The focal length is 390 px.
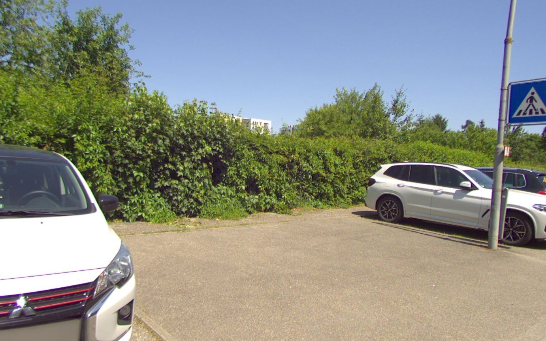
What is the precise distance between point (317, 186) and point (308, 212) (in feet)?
5.39

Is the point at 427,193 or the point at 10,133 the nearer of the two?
the point at 10,133

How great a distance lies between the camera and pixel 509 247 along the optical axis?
837 centimetres

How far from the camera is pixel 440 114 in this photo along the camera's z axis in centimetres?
8214

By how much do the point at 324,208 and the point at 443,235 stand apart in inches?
149

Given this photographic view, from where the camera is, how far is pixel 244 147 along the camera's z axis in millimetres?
10342

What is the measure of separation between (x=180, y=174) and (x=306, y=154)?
15.9ft

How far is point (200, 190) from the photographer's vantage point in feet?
29.5

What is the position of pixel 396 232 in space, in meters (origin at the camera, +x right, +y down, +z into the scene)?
(2.76, 1.34, 9.11)

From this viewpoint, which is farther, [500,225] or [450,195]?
[450,195]

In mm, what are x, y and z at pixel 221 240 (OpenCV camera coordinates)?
(-914, 1182, 6829)

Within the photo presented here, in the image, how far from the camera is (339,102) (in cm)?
1963

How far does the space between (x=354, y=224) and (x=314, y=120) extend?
34.9 feet

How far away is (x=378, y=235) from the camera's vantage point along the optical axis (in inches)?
337

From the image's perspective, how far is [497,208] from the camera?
823 cm

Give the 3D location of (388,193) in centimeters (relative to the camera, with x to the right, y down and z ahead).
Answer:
(322, 63, 1141)

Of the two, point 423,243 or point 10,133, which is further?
point 423,243

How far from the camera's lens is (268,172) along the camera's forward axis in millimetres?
10564

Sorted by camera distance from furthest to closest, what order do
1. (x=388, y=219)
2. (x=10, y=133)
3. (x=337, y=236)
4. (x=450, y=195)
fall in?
(x=388, y=219), (x=450, y=195), (x=337, y=236), (x=10, y=133)

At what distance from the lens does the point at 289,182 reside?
457 inches

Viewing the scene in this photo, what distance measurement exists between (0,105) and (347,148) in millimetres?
10119

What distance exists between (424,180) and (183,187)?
6.59m

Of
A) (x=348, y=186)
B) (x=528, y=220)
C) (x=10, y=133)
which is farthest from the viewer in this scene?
(x=348, y=186)
